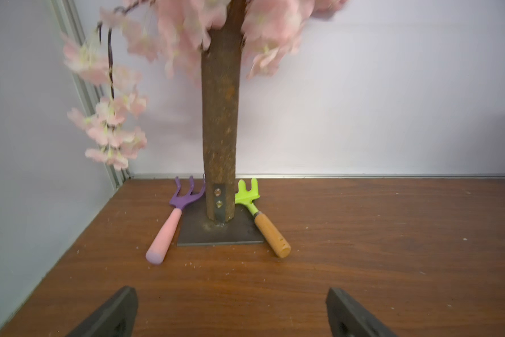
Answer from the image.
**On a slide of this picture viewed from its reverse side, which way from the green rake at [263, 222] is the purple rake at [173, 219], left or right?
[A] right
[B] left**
[A] right

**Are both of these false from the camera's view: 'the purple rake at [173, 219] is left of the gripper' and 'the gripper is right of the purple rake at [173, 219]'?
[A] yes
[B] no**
[B] no

